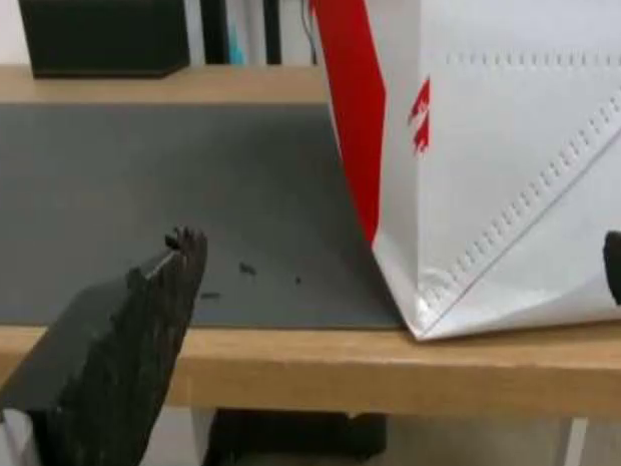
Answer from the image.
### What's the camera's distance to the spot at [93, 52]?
788 mm

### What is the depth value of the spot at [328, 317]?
266 mm

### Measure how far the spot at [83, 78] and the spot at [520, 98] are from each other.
757 mm

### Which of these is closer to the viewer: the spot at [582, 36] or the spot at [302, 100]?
the spot at [582, 36]

